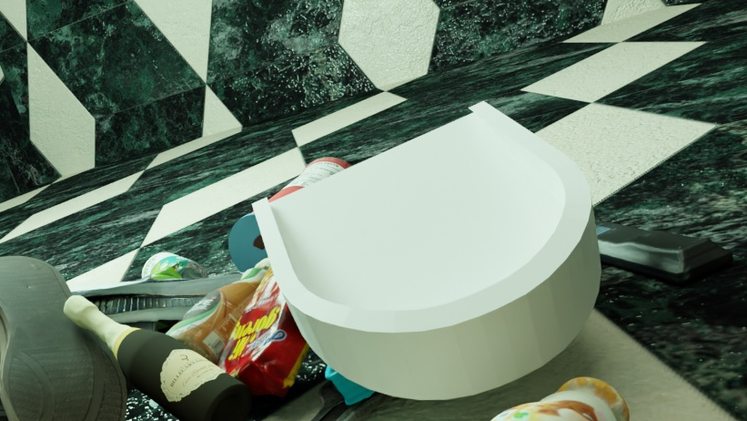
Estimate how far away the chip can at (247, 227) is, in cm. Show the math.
Edge pixels: (338, 158), (237, 269)
True size across the view ≈ 17.5 cm
Apparent size = sqrt((338 - 237)^2 + (269 - 158)^2) = 150 px
Focal length ≈ 830 px
Distance = focal length * true size / apparent size = 830 * 17.5 / 150 = 96.8 cm
